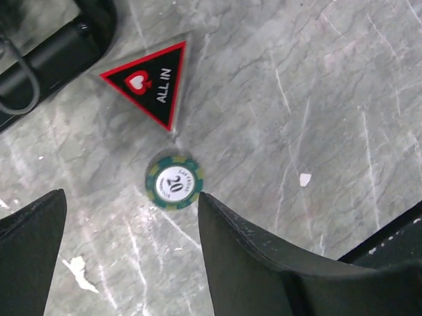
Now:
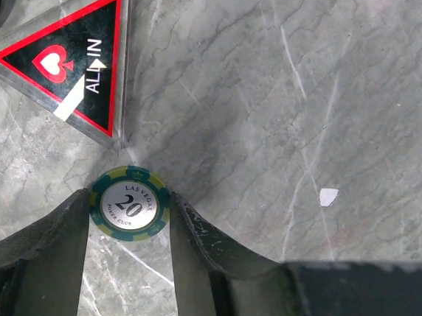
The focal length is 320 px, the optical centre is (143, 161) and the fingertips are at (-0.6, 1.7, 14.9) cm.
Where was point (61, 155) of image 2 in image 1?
[131, 144]
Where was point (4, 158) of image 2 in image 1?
[89, 146]
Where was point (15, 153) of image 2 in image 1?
[98, 142]
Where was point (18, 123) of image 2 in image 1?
[105, 121]
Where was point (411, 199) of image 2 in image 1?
[356, 182]
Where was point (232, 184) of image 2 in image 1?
[244, 169]
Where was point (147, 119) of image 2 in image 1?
[191, 122]
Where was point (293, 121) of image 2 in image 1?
[283, 127]
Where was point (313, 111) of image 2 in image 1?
[294, 121]
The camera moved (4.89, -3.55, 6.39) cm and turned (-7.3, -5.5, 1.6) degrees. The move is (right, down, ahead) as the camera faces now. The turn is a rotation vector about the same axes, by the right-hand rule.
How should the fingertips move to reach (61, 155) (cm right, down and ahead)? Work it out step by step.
Match in image 1: (131, 144)
Lens distortion: small
Without the rotation = (131, 144) rotated by (7.3, 5.5, -1.6) degrees = (161, 102)
Disparity in x = 161 - 61 = 100 px
Pixels from centre = 161 - 143 = 18 px
Depth = (focal length × move right - pixels from centre × move ahead) / disparity = (320 × 4.89 - 18 × 6.39) / 100 = (1564.8 - 115.02) / 100 = 1449.78 / 100 = 14.5 cm
Right of the camera = (x - centre x) × depth / focal length = (61 - 143) × 14.5 / 320 = -3.7 cm
Down from the camera = (y - centre y) × depth / focal length = (155 - 161) × 14.5 / 320 = -0.3 cm
From the fingertips = (right, down, depth) - fingertips = (-3.7, -0.3, 14.5) - (-0.6, 1.7, 14.9) = (-3.1, -2.0, -0.4) cm
Is that point where the fingertips would close? maybe
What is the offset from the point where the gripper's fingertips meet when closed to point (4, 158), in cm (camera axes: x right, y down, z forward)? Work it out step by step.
Match in image 1: (89, 146)
Lens distortion: small
Without the rotation = (89, 146) rotated by (7.3, 5.5, -1.6) degrees = (119, 106)
Disparity in x = 119 - 4 = 115 px
Pixels from centre = 119 - 143 = -24 px
Depth = (focal length × move right - pixels from centre × move ahead) / disparity = (320 × 4.89 - (-24) × 6.39) / 115 = (1564.8 - (-153.36)) / 115 = 1718.16 / 115 = 14.9 cm
Right of the camera = (x - centre x) × depth / focal length = (4 - 143) × 14.9 / 320 = -6.5 cm
Down from the camera = (y - centre y) × depth / focal length = (158 - 161) × 14.9 / 320 = -0.1 cm
From the fingertips = (right, down, depth) - fingertips = (-6.5, -0.1, 14.9) - (-0.6, 1.7, 14.9) = (-5.9, -1.8, 0.0) cm
Is that point where the fingertips would close? no
